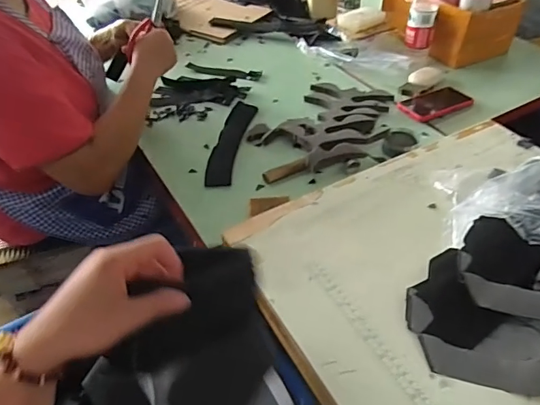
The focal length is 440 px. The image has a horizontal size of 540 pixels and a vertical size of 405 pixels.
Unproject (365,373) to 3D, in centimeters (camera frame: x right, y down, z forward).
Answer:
(10.2, 18.2, 47.3)

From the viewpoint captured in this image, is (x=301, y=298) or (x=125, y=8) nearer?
(x=301, y=298)

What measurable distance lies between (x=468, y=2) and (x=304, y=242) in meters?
0.789

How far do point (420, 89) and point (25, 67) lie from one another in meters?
0.780

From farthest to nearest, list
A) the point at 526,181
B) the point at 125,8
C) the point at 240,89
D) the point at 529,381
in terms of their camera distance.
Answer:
the point at 125,8
the point at 240,89
the point at 526,181
the point at 529,381

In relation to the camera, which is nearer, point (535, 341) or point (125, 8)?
point (535, 341)

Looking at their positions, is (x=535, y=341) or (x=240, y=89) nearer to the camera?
(x=535, y=341)

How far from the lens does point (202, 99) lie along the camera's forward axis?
1011 millimetres

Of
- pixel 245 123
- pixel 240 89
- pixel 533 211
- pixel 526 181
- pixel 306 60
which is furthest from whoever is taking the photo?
pixel 306 60

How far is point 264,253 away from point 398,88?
1.962 ft

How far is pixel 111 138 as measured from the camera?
73.8 centimetres

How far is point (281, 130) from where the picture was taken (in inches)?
34.36

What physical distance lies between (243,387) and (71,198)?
546 mm

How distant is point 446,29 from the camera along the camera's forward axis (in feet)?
3.437

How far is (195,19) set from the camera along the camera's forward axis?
1.310 metres

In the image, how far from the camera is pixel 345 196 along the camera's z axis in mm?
675

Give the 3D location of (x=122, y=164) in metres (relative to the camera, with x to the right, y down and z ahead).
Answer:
(-0.254, -0.067, 0.775)

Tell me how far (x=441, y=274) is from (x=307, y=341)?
0.588 feet

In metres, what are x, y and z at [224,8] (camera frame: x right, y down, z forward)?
(-0.137, -0.597, 1.358)

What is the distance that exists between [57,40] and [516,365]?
0.847 m

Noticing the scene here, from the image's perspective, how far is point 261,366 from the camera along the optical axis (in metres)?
0.489

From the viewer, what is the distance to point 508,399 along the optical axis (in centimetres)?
45.5

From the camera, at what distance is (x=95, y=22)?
1.260 metres
